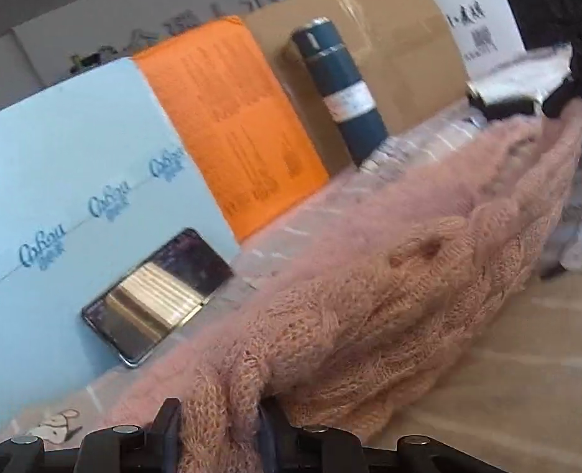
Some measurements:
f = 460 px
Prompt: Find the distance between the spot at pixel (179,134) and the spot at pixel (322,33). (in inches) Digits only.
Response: 9.3

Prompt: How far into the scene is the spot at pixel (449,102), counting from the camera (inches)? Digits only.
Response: 31.8

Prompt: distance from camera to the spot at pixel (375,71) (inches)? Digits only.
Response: 28.6

